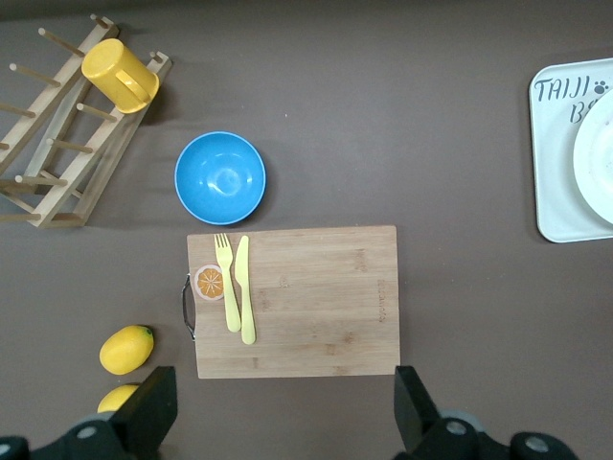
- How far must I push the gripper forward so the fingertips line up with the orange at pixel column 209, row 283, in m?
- 0.421 m
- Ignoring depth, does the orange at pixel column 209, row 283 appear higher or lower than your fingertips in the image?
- higher
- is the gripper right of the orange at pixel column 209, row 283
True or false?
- true
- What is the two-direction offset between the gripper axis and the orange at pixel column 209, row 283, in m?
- left: 0.150 m; down: 0.053 m
